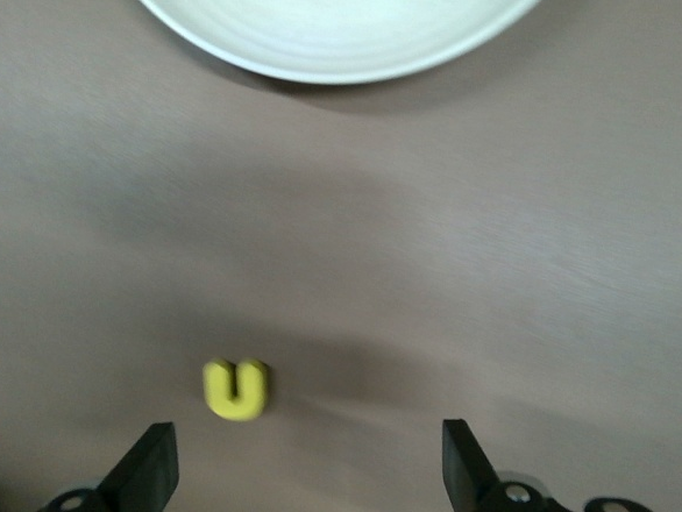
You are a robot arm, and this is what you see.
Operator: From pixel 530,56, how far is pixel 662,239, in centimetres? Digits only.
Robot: 9.2
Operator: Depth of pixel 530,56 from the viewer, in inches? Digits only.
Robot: 7.1
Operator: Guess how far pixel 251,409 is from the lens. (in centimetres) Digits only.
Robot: 19.1
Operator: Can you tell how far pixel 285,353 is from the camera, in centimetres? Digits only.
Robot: 19.6
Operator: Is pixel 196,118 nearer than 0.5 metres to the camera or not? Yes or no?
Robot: Yes.
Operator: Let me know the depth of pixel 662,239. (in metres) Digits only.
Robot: 0.183
